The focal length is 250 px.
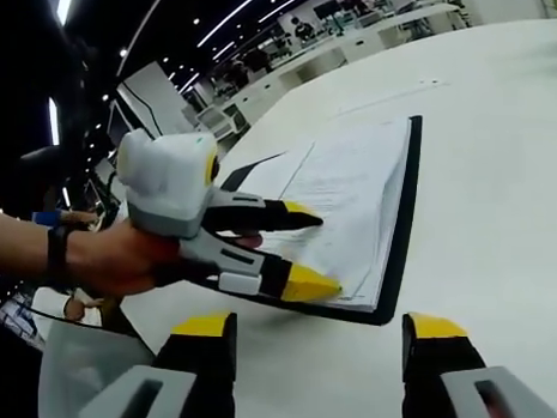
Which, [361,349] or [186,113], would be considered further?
[186,113]

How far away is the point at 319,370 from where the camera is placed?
0.167 m

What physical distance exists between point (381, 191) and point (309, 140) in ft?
0.935

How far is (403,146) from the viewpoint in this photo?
11.47 inches

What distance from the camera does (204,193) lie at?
184 millimetres

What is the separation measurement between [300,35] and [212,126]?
10.286 ft

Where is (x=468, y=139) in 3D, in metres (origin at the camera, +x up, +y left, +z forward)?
(0.085, -0.226, 0.233)

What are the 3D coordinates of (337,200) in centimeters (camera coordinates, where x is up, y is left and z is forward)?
(1.0, -6.8, 29.1)

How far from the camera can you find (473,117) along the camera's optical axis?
252mm

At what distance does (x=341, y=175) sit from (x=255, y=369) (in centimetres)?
25.4

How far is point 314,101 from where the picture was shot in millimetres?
743

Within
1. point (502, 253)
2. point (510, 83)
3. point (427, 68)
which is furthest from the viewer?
point (427, 68)

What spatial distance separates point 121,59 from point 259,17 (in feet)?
10.704

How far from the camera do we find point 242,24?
4683mm

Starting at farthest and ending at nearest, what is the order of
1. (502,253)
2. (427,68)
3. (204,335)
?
(427,68) > (502,253) > (204,335)

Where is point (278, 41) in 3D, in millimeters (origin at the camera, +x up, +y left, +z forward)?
(3789, 125, 4849)

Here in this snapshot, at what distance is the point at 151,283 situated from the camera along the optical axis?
202 mm

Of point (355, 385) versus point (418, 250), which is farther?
point (418, 250)

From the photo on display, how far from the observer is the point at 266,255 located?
19.7cm

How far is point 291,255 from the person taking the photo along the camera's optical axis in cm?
27.0

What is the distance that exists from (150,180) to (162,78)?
17.671ft

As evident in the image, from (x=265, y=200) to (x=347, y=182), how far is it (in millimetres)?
109

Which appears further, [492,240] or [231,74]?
[231,74]
